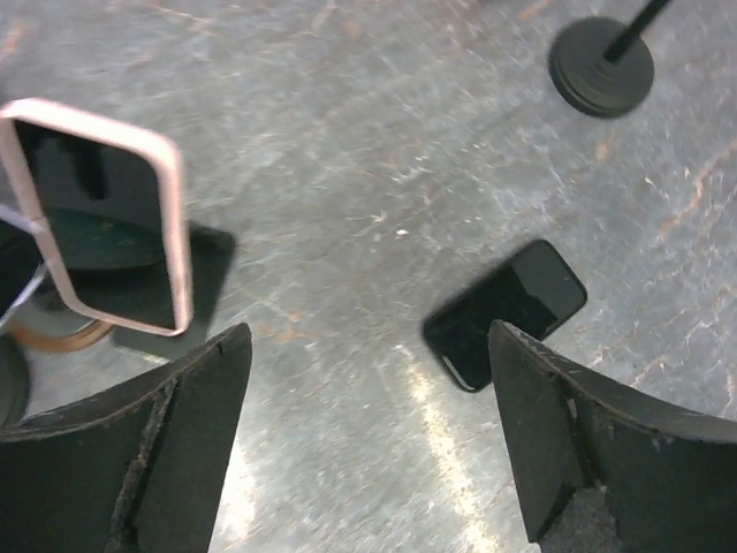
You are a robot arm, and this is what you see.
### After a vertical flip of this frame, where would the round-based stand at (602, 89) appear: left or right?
right

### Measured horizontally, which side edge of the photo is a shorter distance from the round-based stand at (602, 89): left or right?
right

